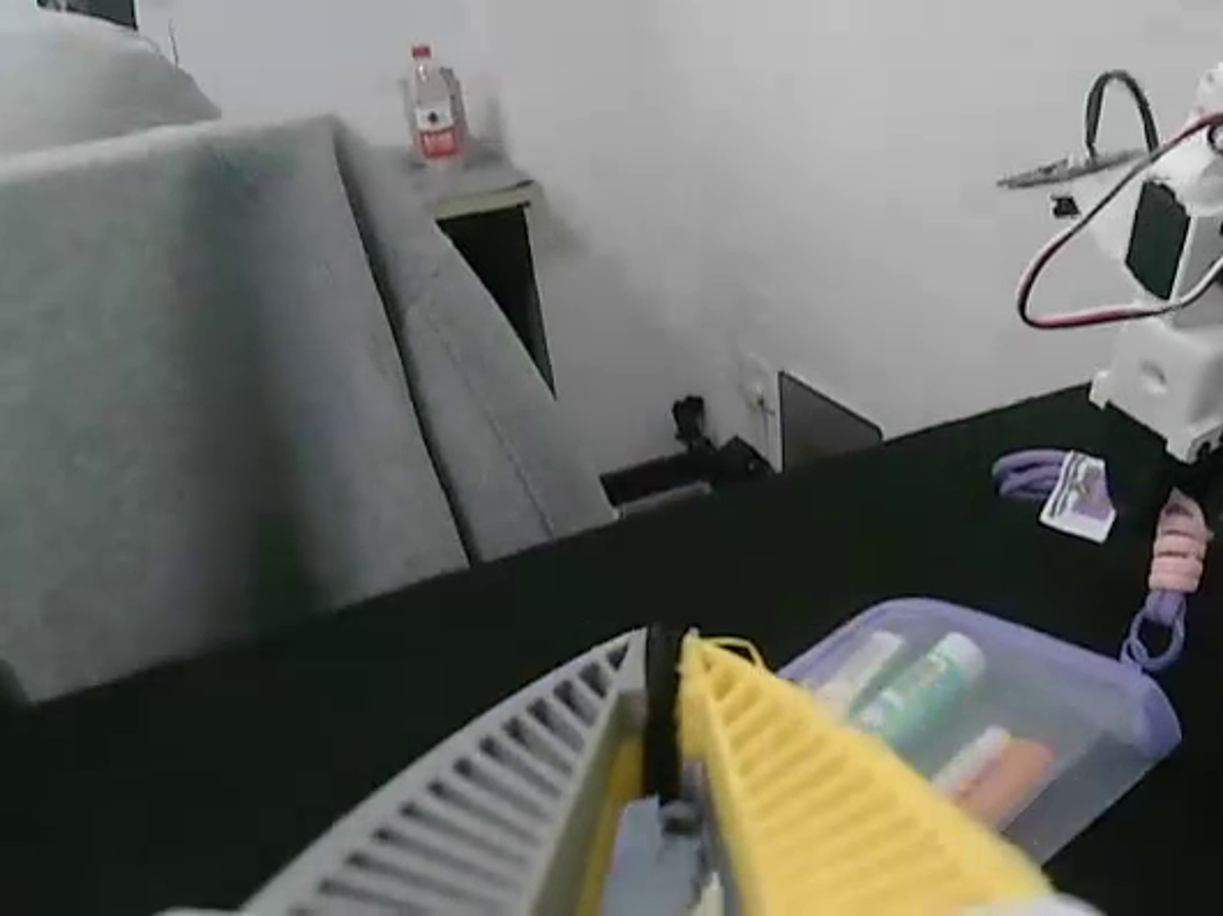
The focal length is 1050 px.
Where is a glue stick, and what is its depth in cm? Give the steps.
Location: (951, 665)
Edge pixels: (902, 671), (940, 711)
Size in pixels = √((940 − 902)² + (711 − 671)²) = 55 px
True size ≈ 2.1 cm
Depth = focal length × true size / size in pixels = 1050 × 2.1 / 55 = 40.1 cm
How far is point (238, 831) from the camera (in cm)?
38.2
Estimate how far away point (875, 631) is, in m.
0.437
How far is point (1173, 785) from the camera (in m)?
0.363
